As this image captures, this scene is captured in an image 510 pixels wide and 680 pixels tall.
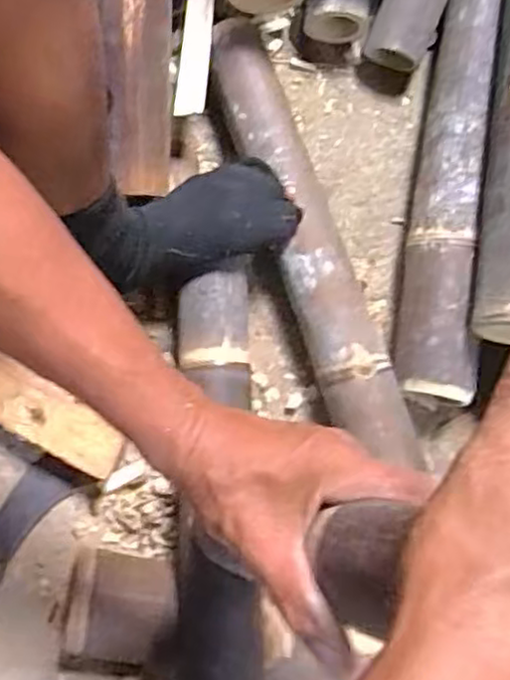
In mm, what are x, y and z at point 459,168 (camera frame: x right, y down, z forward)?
(196, -171, 671)

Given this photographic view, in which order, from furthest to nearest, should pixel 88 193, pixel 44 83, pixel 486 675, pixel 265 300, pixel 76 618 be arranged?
pixel 265 300 → pixel 76 618 → pixel 88 193 → pixel 44 83 → pixel 486 675

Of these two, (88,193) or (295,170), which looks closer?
(88,193)

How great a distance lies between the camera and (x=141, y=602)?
59.7cm

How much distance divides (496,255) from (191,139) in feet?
1.039

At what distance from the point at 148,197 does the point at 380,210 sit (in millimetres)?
259

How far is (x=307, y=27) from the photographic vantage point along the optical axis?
2.296ft

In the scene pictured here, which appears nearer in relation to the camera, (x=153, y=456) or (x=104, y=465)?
(x=153, y=456)

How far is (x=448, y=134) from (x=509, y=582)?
549 mm

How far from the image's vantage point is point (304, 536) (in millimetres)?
356

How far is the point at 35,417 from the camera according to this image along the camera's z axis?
59.9cm

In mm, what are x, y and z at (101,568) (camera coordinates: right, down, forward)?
(-135, 190, 601)

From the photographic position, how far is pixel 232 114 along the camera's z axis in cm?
65.4

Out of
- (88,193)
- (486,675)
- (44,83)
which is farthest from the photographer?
(88,193)

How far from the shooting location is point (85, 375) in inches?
13.85

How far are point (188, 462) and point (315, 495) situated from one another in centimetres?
6.8

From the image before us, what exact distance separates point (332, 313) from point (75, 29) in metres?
0.348

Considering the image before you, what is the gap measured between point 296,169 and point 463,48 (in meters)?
0.234

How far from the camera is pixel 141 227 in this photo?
0.571 m

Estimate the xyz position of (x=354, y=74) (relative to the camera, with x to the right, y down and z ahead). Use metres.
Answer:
(0.112, -0.302, 0.739)

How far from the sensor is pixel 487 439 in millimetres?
249

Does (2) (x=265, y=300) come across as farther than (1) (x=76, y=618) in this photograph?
Yes

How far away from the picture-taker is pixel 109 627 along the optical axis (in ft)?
1.927
